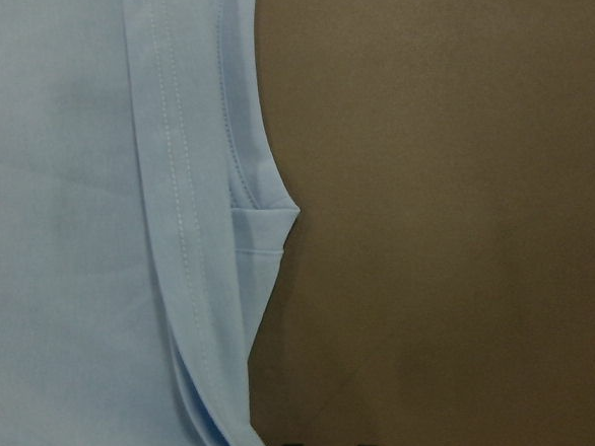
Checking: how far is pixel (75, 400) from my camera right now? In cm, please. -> 19.0 centimetres
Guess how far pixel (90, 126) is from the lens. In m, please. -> 0.208 metres
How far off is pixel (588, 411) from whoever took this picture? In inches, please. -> 7.4 inches
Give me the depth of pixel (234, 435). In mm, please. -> 184 millimetres
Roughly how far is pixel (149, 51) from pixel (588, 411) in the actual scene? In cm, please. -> 23.9 centimetres
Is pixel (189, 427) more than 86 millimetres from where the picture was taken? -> yes
